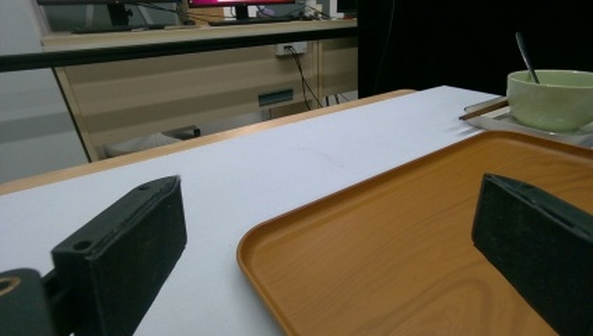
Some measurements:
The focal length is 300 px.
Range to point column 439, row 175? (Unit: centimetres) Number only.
30.6
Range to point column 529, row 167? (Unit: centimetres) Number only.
31.4
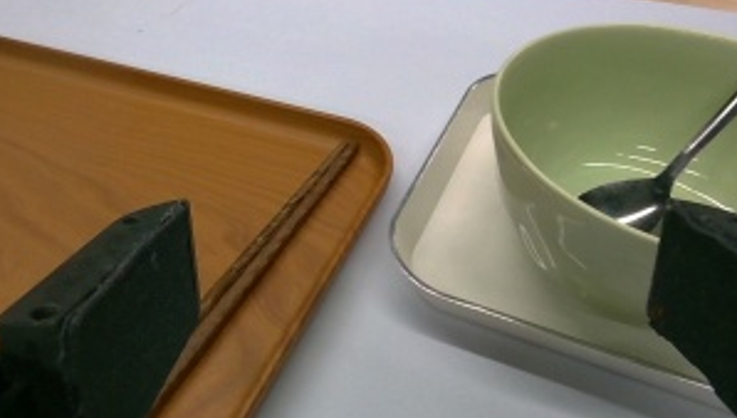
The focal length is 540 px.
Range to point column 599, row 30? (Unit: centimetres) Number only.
20.1
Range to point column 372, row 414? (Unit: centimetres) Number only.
16.7
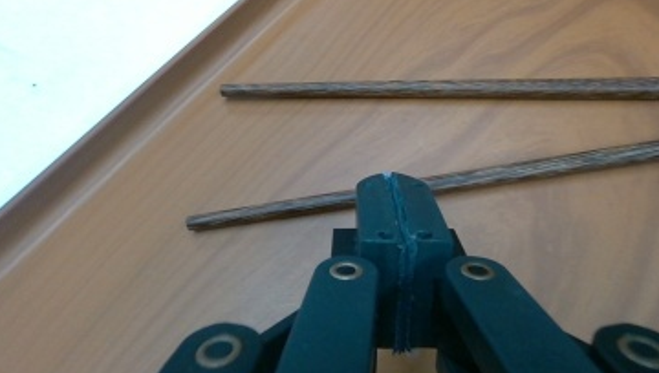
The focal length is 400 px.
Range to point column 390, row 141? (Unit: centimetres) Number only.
13.9
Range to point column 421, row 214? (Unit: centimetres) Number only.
8.2
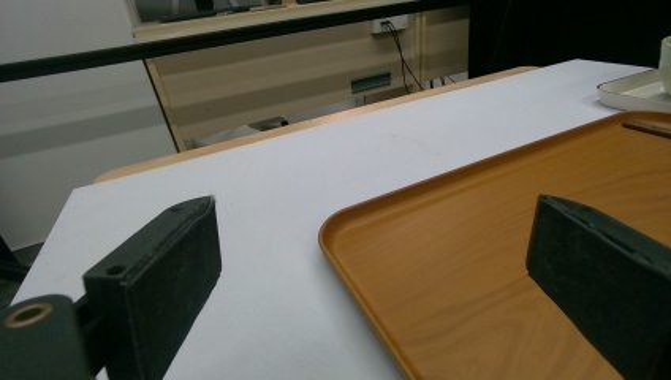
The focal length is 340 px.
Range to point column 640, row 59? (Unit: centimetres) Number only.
93.6
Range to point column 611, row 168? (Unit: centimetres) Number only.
28.1
